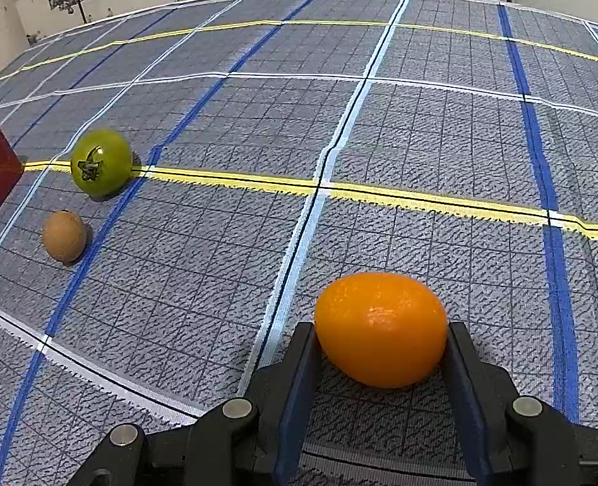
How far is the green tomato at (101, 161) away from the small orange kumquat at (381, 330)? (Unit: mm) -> I get 165 millimeters.
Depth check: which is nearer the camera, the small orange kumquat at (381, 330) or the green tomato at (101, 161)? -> That would be the small orange kumquat.
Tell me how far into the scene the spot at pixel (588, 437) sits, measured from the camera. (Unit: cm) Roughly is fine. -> Its depth is about 6 centimeters.
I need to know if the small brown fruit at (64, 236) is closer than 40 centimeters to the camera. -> Yes
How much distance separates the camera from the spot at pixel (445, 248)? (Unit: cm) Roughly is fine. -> Approximately 14 centimeters.
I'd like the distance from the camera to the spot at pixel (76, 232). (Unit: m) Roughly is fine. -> About 0.17 meters from the camera.
